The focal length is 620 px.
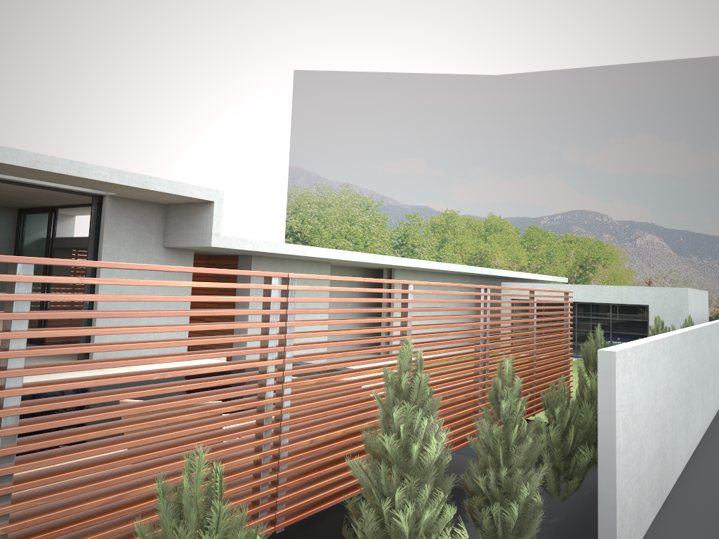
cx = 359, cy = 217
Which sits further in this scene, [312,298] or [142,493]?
[312,298]

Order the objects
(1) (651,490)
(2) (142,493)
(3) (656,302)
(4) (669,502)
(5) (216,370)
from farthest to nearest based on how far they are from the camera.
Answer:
(3) (656,302) > (4) (669,502) > (1) (651,490) > (5) (216,370) > (2) (142,493)

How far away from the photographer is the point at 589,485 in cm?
939

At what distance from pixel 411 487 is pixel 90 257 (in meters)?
9.92

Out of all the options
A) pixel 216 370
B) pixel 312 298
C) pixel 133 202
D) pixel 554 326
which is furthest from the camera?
pixel 554 326

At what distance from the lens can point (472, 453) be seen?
35.9 feet

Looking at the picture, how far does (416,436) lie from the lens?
417 centimetres

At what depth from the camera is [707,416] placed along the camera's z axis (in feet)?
45.9

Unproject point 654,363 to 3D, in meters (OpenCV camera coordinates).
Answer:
(4.02, 1.99, 8.45)

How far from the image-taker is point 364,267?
69.8 feet

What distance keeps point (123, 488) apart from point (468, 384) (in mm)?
4390

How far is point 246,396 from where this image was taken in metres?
9.18

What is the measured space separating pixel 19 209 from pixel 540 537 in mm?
14029

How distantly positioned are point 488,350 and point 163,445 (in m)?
4.69

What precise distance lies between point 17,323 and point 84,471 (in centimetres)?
83

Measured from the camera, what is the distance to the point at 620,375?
6.65 m

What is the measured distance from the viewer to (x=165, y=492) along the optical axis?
272 centimetres

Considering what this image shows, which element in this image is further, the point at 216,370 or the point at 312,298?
the point at 312,298

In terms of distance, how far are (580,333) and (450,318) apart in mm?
18903

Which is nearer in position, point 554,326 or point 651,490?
point 651,490

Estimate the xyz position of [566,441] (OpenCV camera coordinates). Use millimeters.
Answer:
(2356, 2541, 7046)

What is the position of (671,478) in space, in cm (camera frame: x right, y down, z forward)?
(472, 395, 939)

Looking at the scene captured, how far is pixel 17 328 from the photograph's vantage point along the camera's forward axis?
9.37 feet
